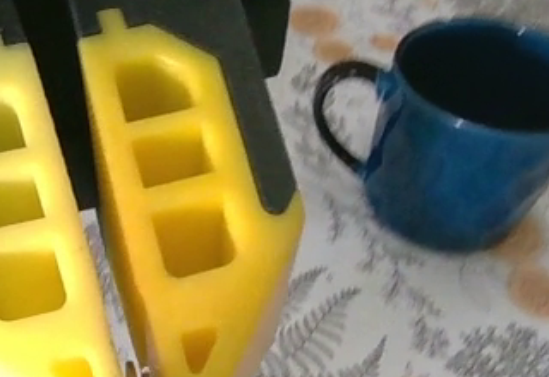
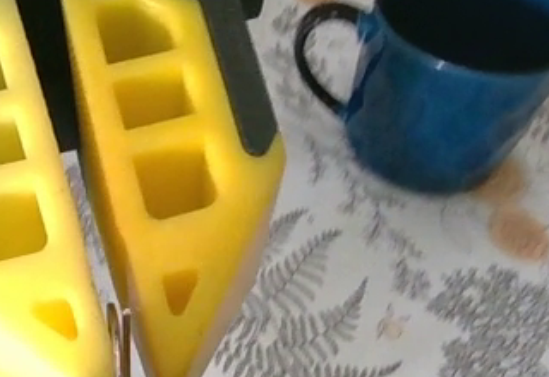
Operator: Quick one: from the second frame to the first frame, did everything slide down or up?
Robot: down
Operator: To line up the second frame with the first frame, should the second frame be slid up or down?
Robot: down
